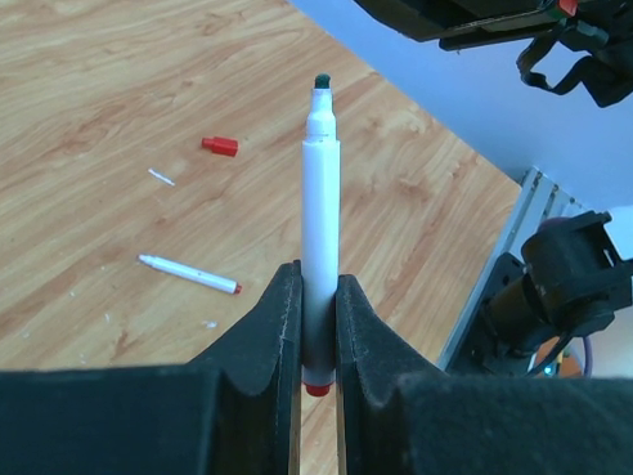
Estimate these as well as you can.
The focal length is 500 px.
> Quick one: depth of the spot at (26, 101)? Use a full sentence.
The spot at (26, 101) lies at roughly 0.432 m from the camera.
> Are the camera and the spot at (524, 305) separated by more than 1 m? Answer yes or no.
no
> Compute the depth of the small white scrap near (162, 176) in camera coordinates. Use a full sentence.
The camera is separated from the small white scrap near (162, 176) by 0.446 m.
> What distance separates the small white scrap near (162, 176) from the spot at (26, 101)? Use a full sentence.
The distance of the small white scrap near (162, 176) from the spot at (26, 101) is about 0.133 m.
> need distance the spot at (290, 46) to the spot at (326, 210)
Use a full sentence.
The 3D distance between the spot at (290, 46) and the spot at (326, 210) comes to 0.579 m.
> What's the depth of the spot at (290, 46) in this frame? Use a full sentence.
The camera depth at the spot at (290, 46) is 0.645 m.
